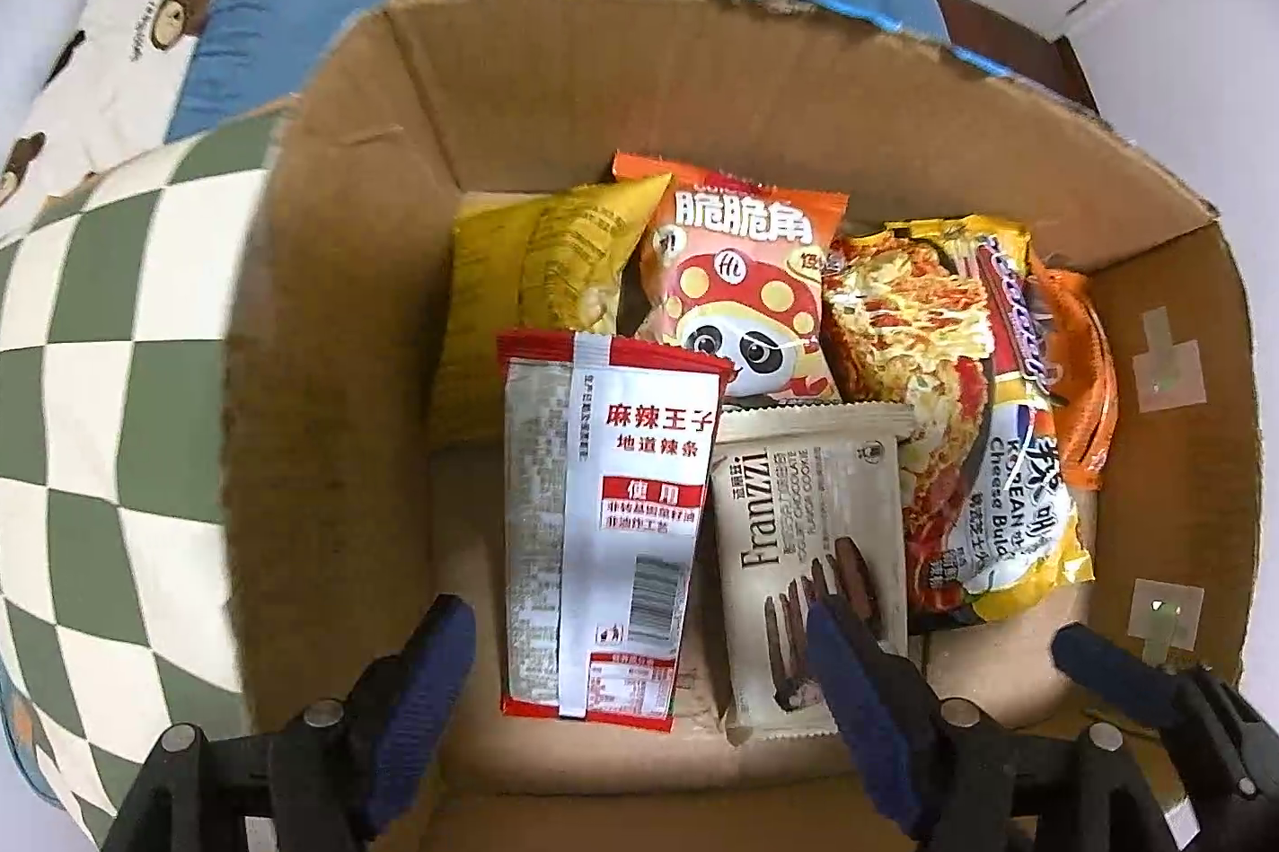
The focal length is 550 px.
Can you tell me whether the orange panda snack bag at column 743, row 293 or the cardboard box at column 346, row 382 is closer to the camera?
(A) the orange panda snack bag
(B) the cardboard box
(B)
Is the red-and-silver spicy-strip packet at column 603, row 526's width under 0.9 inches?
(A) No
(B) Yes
(A)
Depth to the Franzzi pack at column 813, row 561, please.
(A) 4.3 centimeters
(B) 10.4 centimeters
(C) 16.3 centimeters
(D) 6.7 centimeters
(C)
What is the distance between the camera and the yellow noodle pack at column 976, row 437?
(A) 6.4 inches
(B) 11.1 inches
(A)
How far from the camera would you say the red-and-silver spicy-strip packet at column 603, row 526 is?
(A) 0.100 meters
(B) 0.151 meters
(B)
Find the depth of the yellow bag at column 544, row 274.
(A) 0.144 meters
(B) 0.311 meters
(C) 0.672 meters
(A)
